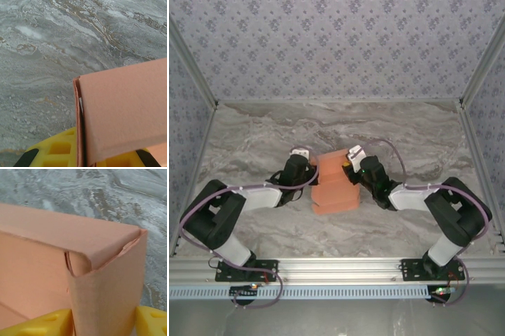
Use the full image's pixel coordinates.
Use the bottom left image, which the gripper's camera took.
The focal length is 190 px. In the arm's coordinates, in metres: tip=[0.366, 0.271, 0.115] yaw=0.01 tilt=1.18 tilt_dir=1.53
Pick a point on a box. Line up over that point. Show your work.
Box: at (43, 231)
Where the gripper would land: (103, 316)
Offset right in the image ~ -0.028 m
Offset up in the image ~ 0.021 m
Image right, in the arm's axes = (cos(yaw), sin(yaw)) = (cos(0.01), sin(0.01)) = (1.000, 0.010)
Image up, in the arm's axes = (-sin(yaw), cos(yaw)) = (-0.010, 1.000)
Move = offset right * image right + offset up * image up = -0.028 * (1.000, 0.010) + 0.021 * (-0.010, 1.000) = (-0.028, 0.021) m
Target = tip + move = (0.366, 0.271) + (-0.028, 0.021) = (0.338, 0.292) m
Length of the move = sqrt((-0.028)**2 + 0.021**2) = 0.035 m
Lined up before the move (within 0.02 m)? 0.035 >= 0.02, so no
